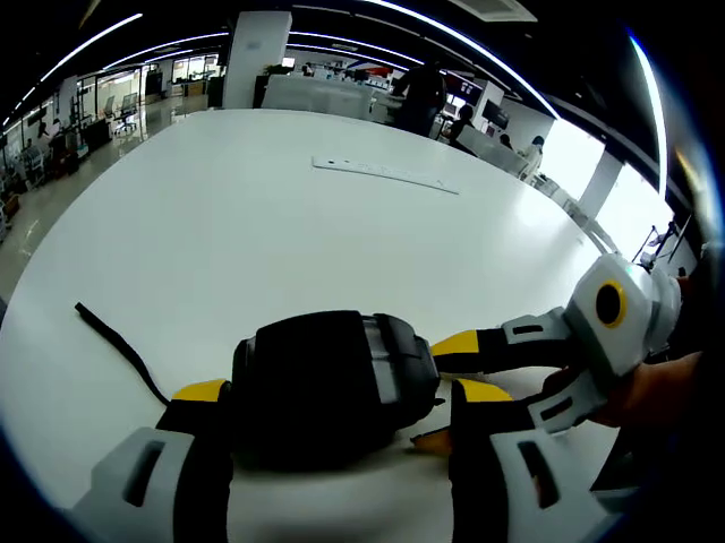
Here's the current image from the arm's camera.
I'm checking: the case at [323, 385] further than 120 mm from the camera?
No
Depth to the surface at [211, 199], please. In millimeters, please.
240 mm.
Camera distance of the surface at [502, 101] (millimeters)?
I'd estimate 4431 mm.
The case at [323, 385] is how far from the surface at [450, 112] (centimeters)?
Close to 392.1 cm.
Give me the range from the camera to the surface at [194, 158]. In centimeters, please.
31.1 cm, roughly.
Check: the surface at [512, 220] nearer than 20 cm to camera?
No
